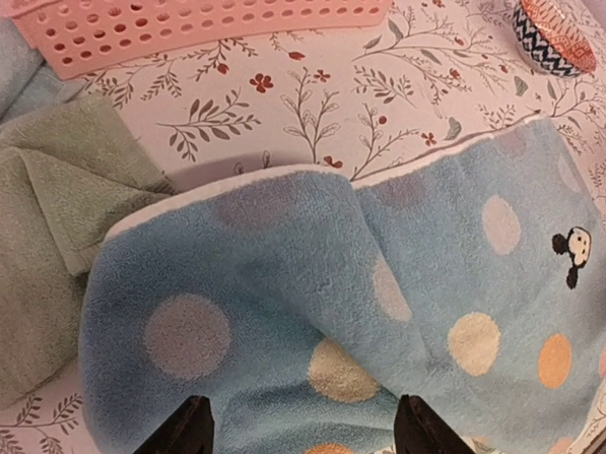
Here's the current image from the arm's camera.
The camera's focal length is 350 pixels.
[request] Which side of the frame should the sage green cloth at column 68, row 172 be slid toward to align with the gripper?
[reply] Right
[request] with the sage green cloth at column 68, row 172 as reference, is the pink basket at column 81, row 36 up or down in the image
[reply] Up
[request] fingertips to the right of the pink basket at column 81, row 36?
[reply] Yep
